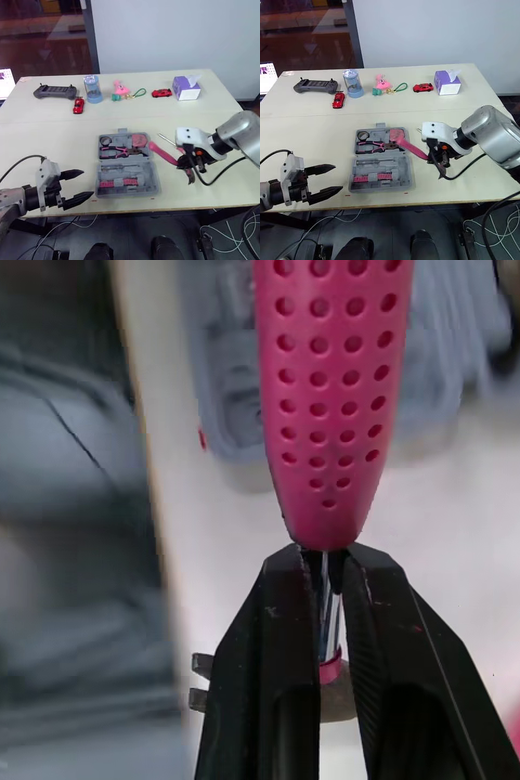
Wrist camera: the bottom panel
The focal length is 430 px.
Q1. Is it the case that the hammer @ (331, 391) lies farther from the camera than point (241, 349)? Reply YES or NO.
A1. NO.

Q2. Looking at this photo, what's the depth of point (300, 529)?
A2. Approx. 8.1 centimeters.

Q3. Guess how far point (345, 411) is from the lens.
A3. Approx. 6.2 centimeters.

Q4. Please report the distance between the lens and point (183, 610).
A4. Approx. 22.8 centimeters.

Q5. is point (167, 531) further away than 10 centimeters from cam
Reply YES or NO.
A5. YES.

Q6. Work out how far the hammer @ (331, 391) is from point (150, 482).
A6. Approx. 19.1 centimeters.

